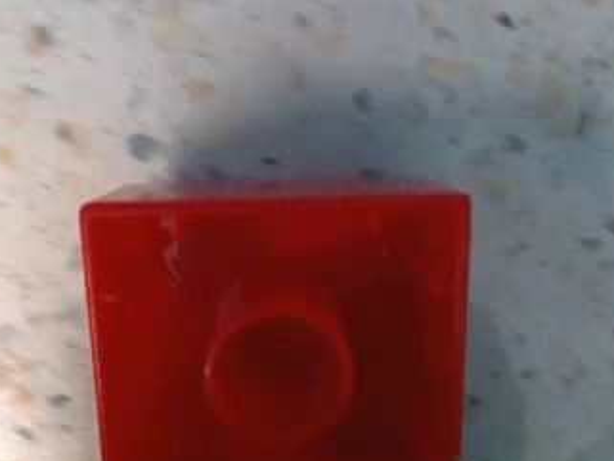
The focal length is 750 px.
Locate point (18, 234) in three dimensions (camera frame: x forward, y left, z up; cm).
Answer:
(8.4, 3.3, 0.0)

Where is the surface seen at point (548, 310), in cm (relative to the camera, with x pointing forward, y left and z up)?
(8.8, -2.8, -0.9)

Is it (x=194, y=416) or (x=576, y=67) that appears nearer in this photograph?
(x=194, y=416)

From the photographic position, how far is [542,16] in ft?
0.271

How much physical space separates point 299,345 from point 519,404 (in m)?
0.040

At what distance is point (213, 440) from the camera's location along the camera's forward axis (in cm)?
6.2

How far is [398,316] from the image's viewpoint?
62 millimetres

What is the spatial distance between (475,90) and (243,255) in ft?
0.119

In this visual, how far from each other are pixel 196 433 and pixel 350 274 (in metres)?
0.019

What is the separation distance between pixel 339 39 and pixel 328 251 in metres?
0.030

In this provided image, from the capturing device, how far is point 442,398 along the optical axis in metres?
0.063

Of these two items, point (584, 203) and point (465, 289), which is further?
point (584, 203)

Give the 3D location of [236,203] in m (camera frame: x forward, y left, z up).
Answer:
(0.061, 0.006, 0.002)

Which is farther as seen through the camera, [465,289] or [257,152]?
[257,152]

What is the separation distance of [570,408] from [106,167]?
0.201ft

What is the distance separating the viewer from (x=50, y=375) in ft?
0.282

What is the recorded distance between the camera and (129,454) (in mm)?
62

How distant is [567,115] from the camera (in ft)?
0.277

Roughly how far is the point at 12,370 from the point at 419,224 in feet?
0.173

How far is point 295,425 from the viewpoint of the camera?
0.061 meters

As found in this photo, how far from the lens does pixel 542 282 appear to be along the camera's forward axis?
8.7cm
